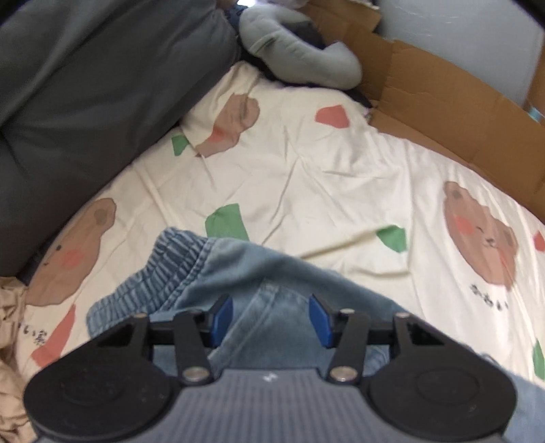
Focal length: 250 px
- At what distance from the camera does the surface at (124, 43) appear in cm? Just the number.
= 22.4
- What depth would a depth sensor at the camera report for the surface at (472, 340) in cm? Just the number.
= 23.6
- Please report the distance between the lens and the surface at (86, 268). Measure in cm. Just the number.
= 26.8
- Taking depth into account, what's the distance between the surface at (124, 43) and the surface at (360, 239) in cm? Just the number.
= 42.4
